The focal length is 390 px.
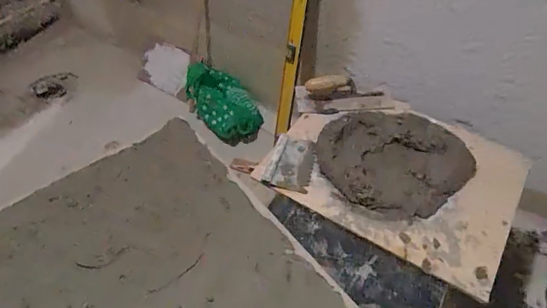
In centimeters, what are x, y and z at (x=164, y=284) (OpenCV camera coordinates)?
(-22.8, 27.4, 82.5)

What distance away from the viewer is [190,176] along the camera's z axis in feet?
3.334

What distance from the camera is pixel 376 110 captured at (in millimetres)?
1104

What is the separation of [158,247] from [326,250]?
37.9 cm

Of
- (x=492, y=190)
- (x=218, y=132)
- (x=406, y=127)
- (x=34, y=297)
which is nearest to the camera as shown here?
(x=34, y=297)

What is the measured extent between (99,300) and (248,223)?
34.3 centimetres

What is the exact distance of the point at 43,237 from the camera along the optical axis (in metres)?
0.907

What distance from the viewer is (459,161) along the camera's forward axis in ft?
3.218

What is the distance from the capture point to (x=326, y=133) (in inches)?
42.05

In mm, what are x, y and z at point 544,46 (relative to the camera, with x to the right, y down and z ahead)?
(723, -286, 1048)

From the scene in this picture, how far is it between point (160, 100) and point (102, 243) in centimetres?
129.0

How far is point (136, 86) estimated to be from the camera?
212.5cm

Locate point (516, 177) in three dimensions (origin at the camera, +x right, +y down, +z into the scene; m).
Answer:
(0.607, 0.058, 0.980)

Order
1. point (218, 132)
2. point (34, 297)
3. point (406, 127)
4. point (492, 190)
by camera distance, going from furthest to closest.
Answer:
1. point (218, 132)
2. point (406, 127)
3. point (492, 190)
4. point (34, 297)

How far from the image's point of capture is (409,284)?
2.673 ft

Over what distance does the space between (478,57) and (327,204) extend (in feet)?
2.194

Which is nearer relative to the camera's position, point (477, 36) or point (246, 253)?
point (246, 253)

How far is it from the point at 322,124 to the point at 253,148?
0.742 meters

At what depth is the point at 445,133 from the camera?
102.6 cm

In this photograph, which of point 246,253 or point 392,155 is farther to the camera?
point 392,155

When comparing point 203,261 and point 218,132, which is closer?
point 203,261

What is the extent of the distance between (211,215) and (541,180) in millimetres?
1180

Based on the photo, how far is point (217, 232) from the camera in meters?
0.901
